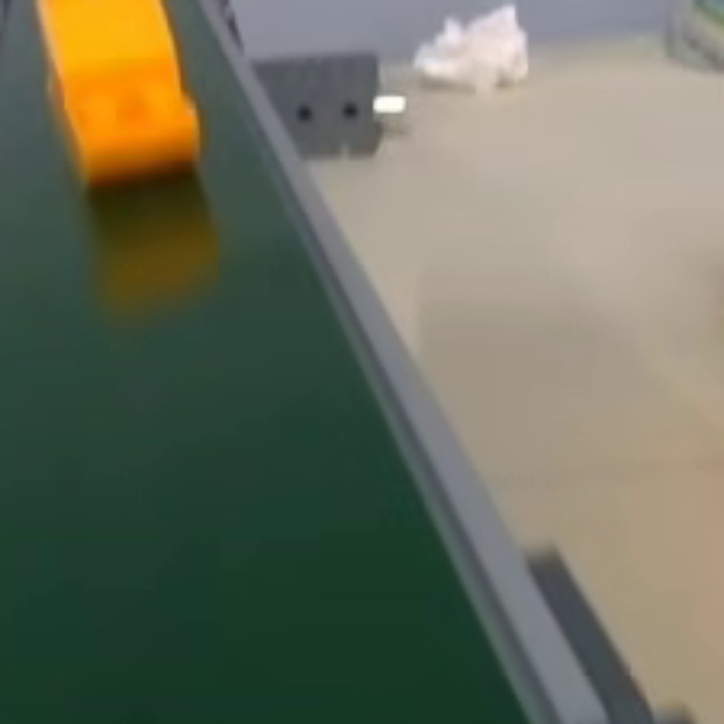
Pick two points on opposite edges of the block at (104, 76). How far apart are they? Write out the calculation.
Actual span ≈ 3.3 cm
Edges: (53, 92), (176, 55)
Span in the image = sqrt((176 - 53)^2 + (92 - 55)^2) = 128 px
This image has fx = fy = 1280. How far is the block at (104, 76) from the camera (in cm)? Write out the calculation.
Distance = focal length * actual span / span in the image = 1280 * 3.3 / 128 = 33.0 cm
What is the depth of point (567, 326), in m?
0.387
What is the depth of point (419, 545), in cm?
17.9
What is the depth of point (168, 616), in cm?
17.0
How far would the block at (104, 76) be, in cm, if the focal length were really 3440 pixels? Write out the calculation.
Distance = focal length * actual span / span in the image = 3440 * 3.3 / 128 = 88.7 cm
